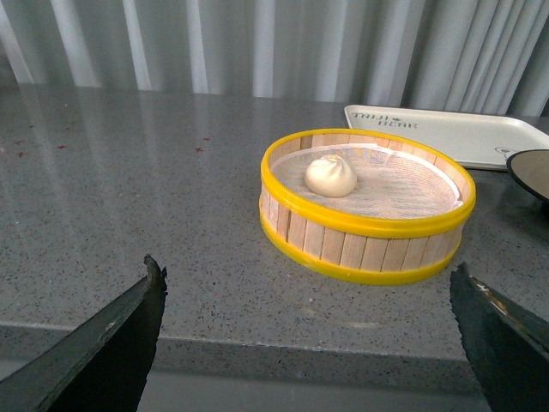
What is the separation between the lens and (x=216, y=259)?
1.064ft

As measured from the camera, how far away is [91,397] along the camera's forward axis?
6.5cm

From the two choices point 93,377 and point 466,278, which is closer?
point 93,377

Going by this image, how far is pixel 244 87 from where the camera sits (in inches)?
32.58

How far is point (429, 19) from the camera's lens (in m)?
0.718

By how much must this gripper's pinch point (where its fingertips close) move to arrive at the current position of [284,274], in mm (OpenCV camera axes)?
(1, 36, 209)

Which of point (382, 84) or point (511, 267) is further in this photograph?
point (382, 84)

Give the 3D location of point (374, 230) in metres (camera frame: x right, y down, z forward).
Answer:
(0.081, 0.015, 0.274)

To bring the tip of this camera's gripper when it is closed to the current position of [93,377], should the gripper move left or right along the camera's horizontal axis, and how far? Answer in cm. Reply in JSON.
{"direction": "left", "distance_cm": 4.4}

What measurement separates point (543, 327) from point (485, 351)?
0.016m

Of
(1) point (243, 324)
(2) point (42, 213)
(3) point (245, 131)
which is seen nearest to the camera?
(1) point (243, 324)

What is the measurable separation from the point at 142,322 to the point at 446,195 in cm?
36.7

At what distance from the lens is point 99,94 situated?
30.79 inches

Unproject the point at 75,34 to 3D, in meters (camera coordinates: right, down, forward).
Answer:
(-0.442, -0.394, 0.756)

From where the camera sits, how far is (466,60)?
2.380 feet

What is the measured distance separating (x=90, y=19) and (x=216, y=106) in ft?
1.143

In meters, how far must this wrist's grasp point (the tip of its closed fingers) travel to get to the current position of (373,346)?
0.182

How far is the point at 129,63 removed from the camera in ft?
2.651

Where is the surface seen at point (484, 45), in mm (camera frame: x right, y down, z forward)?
(443, -351, 714)

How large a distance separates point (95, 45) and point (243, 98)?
362 mm

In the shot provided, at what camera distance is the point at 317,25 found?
2.436 ft

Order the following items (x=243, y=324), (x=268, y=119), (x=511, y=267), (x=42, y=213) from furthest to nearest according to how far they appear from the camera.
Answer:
(x=268, y=119) → (x=42, y=213) → (x=511, y=267) → (x=243, y=324)

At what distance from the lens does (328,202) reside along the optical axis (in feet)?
1.198

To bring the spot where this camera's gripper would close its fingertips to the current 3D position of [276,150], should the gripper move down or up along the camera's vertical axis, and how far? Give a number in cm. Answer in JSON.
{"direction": "up", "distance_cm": 9.1}

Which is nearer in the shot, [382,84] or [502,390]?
[502,390]

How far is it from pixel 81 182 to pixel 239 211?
0.703 feet

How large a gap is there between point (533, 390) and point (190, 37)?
0.830 m
